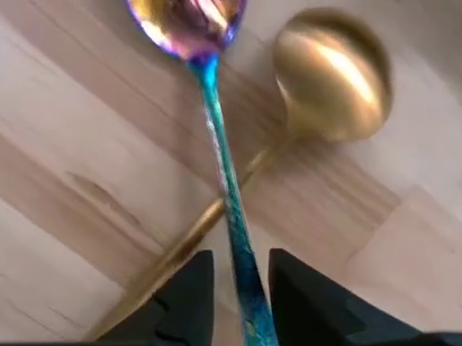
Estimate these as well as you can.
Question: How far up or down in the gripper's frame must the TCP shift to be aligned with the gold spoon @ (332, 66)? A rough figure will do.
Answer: 0.06 m up

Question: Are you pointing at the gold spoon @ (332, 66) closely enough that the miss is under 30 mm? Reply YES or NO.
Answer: NO

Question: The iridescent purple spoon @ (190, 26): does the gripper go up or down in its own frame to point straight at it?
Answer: up

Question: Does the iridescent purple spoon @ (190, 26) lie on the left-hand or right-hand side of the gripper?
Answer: left

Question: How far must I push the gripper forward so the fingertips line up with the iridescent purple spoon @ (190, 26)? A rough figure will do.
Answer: 0.02 m

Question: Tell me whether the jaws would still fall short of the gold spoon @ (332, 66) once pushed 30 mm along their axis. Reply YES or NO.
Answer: NO

